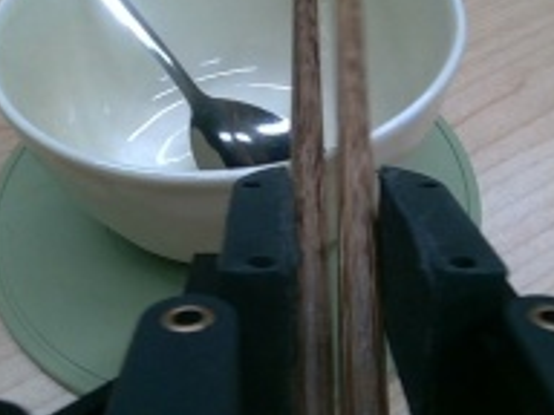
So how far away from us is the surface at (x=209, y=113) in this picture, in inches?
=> Somewhere near 7.3 in.
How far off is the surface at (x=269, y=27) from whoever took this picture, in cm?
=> 21.4 cm, roughly.
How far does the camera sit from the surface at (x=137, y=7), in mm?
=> Approximately 203 mm.
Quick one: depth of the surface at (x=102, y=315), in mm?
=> 178 mm, roughly.
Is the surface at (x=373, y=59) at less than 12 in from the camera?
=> yes
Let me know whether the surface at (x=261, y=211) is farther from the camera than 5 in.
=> no
